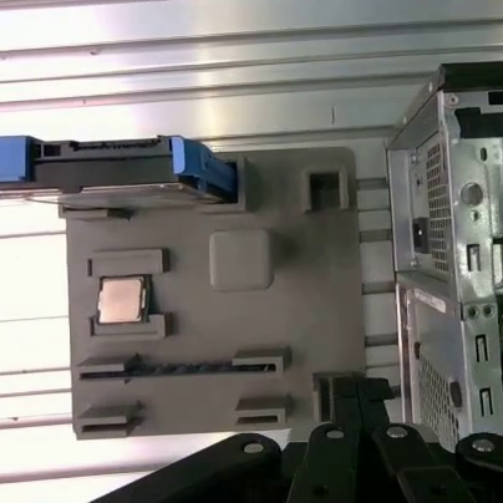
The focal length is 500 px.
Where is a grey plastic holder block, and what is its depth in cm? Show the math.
Pixel: (299, 328)
Opposite edges: (70, 300), (362, 284)
Apparent size = sqrt((362 - 70)**2 + (300 - 284)**2) = 292 px
Real size ~ 21.7 cm
Distance from the camera = focal length * real size / apparent size = 500 * 21.7 / 292 = 37.2 cm
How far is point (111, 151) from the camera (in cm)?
22.2
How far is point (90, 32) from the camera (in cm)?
38.0
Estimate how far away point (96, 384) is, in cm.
36.0
